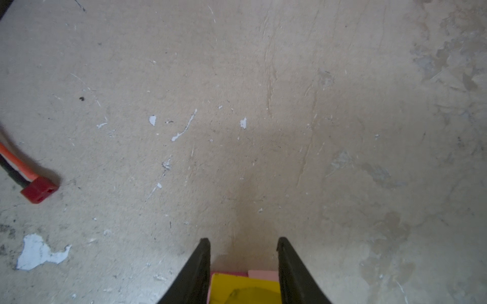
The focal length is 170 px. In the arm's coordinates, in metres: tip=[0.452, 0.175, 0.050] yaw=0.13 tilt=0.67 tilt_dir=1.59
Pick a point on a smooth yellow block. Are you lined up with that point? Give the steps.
Smooth yellow block: at (245, 287)
Where the gripper would land if lowered vertically: (237, 233)
Offset right in the image ≈ 0.003 m
Offset up in the image ≈ -0.018 m
Image right, in the arm's axes = (cos(yaw), sin(yaw)) = (cos(0.13), sin(0.13)) = (0.992, 0.130)
Image up, in the arm's axes = (-sin(yaw), cos(yaw)) = (-0.130, 0.992)
Move = offset right × image right + offset up × image up = 0.003 × (0.992, 0.130) + (-0.018) × (-0.130, 0.992) = (0.005, -0.017) m
New position = tip + move = (0.452, 0.175) + (0.005, -0.017) = (0.457, 0.158) m
Distance to move = √(0.005² + (-0.017)²) = 0.018 m
Lined up (within 0.02 m)? 0.018 < 0.02, so yes
